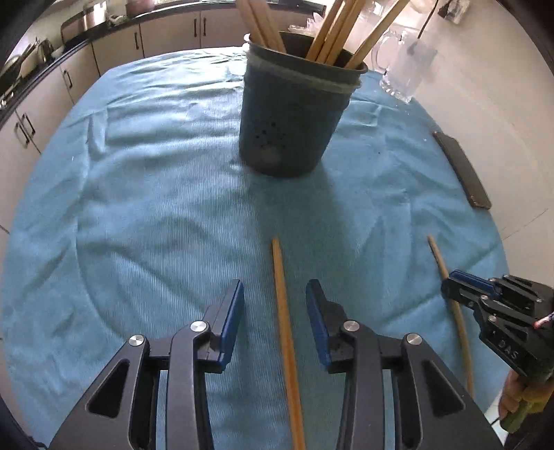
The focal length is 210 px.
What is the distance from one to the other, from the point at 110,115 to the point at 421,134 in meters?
0.47

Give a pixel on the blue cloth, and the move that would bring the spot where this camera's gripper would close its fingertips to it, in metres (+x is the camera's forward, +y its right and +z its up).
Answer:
(138,207), offset (0.009, -0.106, 0.053)

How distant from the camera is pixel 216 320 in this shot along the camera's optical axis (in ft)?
0.27

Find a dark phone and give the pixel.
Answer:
(464, 170)

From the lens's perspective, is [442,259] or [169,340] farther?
[442,259]

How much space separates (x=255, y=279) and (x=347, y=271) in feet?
0.22

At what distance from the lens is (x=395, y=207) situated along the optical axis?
0.594 ft

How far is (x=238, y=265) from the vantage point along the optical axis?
0.14 metres

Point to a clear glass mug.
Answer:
(405,65)

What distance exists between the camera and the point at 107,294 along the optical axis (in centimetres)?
10.8

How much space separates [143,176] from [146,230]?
2.12 inches

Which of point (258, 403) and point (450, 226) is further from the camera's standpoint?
point (450, 226)

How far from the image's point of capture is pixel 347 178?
0.610 ft

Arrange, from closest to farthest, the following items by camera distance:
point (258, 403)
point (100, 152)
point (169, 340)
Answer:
point (169, 340) < point (258, 403) < point (100, 152)

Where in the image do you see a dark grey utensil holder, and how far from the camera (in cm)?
(294,114), 11.5 cm

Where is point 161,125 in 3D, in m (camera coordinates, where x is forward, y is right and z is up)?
(0.181, -0.120, 0.111)

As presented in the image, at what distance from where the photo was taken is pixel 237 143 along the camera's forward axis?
0.18 metres

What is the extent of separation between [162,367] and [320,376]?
0.10 m

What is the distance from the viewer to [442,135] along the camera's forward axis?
27.9cm

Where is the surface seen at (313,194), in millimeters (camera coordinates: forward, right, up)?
(170, 31, 30)

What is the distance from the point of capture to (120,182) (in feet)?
0.48
